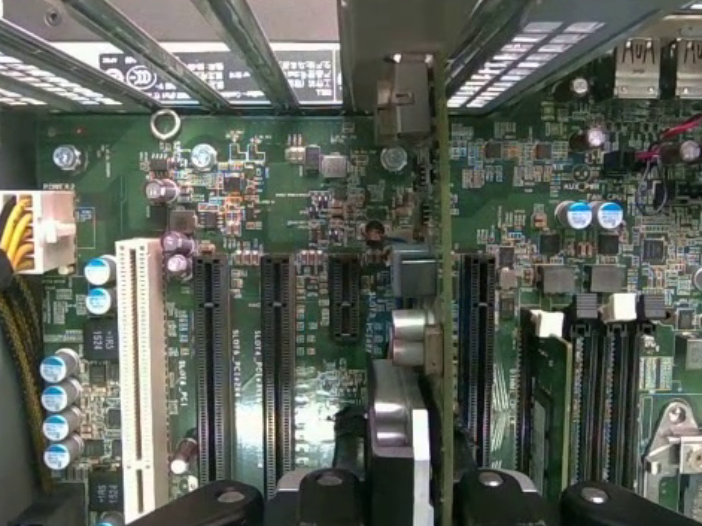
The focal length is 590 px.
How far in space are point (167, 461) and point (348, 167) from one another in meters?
0.107

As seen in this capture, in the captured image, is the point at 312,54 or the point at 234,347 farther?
the point at 234,347

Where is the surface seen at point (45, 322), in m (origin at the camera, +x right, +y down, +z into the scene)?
(-0.095, 0.019, 0.184)

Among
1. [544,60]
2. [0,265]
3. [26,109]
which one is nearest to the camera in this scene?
[544,60]

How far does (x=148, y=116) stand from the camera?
0.179m

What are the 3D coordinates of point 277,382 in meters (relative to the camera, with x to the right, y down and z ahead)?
(-0.023, 0.037, 0.186)

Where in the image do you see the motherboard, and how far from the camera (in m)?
(261, 182), 0.181 m

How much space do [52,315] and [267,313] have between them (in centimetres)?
6.7

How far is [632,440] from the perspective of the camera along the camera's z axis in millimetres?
186

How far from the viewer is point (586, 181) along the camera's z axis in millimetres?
181

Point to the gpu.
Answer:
(441, 257)

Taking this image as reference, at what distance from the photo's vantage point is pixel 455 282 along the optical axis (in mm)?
182

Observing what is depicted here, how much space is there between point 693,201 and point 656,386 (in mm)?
60

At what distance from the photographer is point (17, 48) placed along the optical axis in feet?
0.355

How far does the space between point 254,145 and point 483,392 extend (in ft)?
0.342

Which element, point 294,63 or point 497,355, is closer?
point 294,63

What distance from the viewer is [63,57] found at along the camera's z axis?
11.6 centimetres

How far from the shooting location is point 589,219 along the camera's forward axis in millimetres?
174

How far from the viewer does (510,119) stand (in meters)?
0.179
